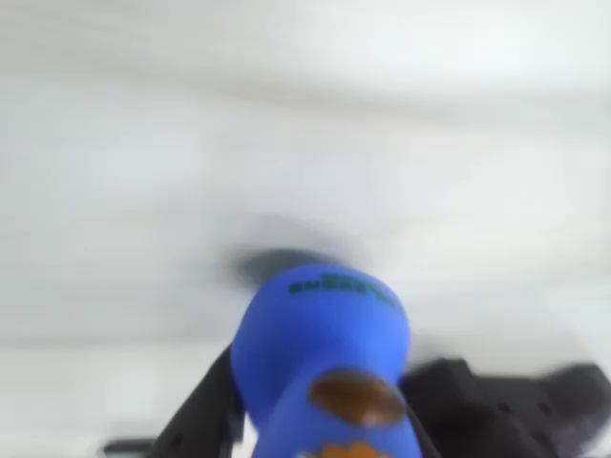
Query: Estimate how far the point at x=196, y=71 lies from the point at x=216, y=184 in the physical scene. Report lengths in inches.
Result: About 1.2 in
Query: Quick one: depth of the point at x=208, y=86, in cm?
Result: About 9.2 cm
